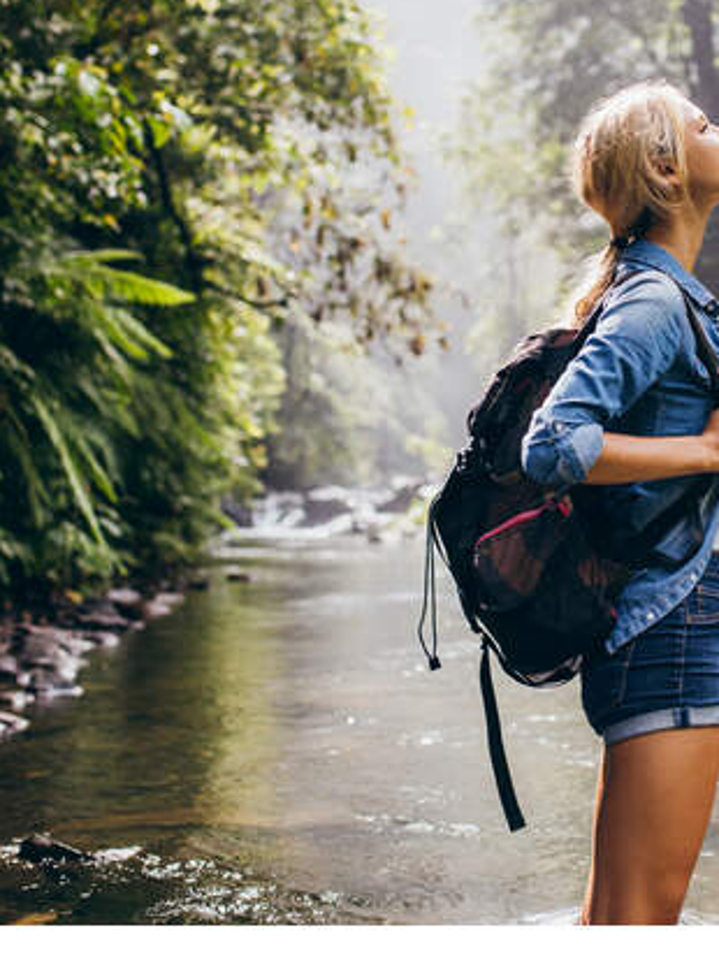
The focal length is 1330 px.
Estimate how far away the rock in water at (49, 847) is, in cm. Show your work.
Edges: (16, 852), (88, 852)
True size ≈ 17.7 cm
Apparent size = 88 − 16 = 72 px
Depth = focal length × true size ÷ apparent size = 1330 × 17.7 ÷ 72 = 327.0 cm
